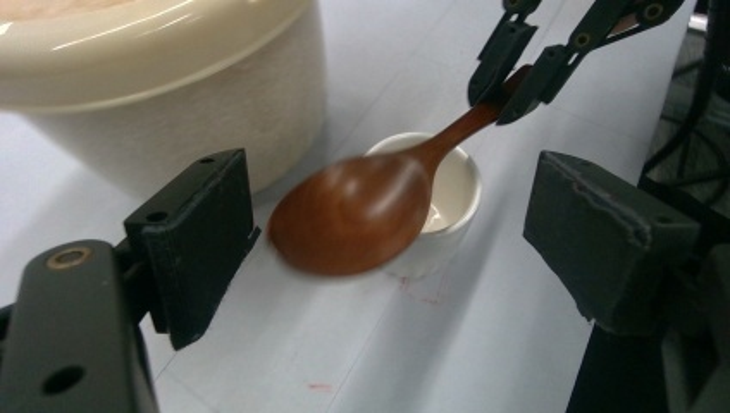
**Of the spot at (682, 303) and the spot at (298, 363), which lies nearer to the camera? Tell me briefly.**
The closer one is the spot at (682, 303).

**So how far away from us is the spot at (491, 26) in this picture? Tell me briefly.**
It's roughly 34.6 centimetres from the lens.

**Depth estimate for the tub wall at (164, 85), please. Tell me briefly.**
About 14.2 centimetres.

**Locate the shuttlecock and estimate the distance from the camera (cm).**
I can't see the shuttlecock here.

